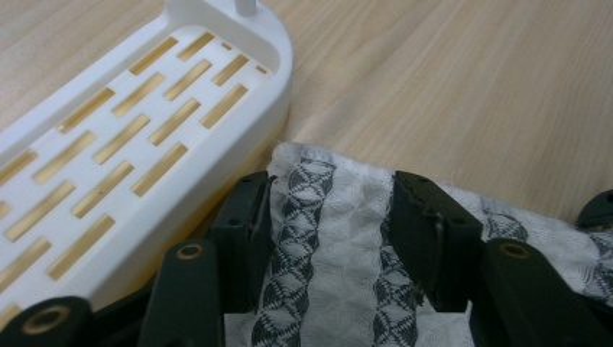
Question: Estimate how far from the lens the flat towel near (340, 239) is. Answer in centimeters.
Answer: 10.6 cm or so.

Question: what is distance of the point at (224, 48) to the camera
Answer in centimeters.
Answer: Depth: 12.2 cm.

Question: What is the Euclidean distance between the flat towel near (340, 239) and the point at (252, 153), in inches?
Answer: Roughly 1.7 in in a straight line.

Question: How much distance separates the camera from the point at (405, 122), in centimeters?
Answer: That's 13.2 cm.

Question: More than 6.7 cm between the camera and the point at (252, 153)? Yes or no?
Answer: Yes.

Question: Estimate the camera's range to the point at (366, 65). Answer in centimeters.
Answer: Its depth is about 14.1 cm.

